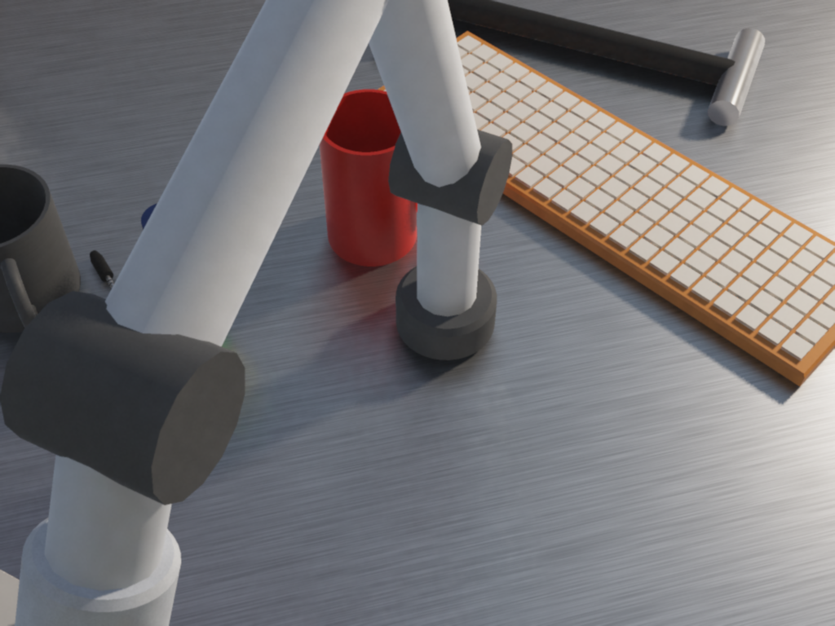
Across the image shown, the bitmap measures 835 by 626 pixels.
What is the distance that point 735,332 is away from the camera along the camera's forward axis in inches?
30.07

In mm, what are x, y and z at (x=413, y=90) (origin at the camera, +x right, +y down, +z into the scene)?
(-2, -112, 535)

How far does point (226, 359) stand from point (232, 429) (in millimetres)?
37

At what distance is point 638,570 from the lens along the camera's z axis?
661 millimetres

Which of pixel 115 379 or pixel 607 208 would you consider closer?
pixel 115 379

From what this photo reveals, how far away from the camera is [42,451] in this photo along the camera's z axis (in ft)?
2.342

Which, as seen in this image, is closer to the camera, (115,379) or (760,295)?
(115,379)

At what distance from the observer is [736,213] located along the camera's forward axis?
0.837 meters

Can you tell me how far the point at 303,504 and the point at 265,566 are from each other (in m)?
0.049

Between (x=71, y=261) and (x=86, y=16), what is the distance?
0.345 m

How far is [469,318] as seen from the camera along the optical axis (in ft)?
2.436

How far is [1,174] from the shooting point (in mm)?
766

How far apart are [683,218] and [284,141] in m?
0.516

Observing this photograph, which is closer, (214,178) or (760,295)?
(214,178)

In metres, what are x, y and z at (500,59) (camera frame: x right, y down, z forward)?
(0.074, -0.227, 0.953)

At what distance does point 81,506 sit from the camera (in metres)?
0.362

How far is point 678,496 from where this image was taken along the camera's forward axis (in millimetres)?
694
